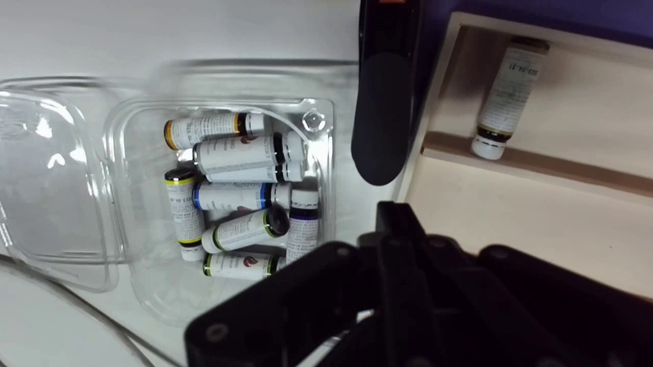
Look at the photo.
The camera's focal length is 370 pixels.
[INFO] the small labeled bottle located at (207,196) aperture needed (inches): 0.8
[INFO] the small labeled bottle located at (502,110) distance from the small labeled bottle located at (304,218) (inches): 6.3
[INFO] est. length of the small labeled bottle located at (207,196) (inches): 3.1
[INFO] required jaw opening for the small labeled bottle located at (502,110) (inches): 0.9
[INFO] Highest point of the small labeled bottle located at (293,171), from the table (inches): 1.2
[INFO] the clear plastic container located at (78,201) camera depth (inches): 13.2
